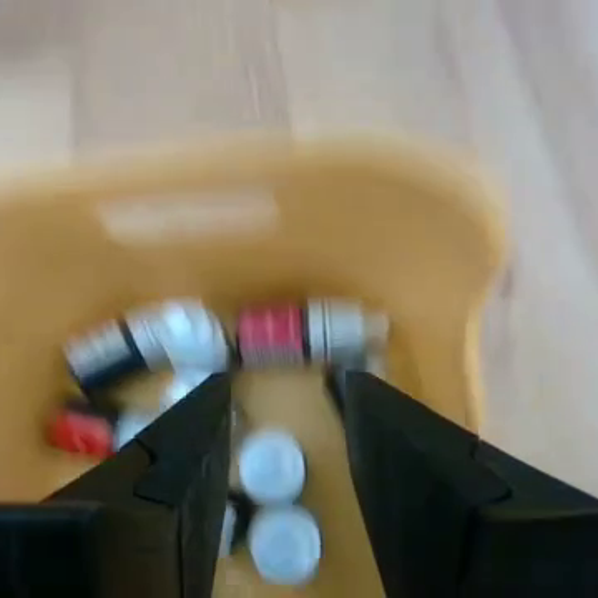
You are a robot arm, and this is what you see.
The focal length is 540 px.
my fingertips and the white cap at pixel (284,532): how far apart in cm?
Approximately 3.8 cm

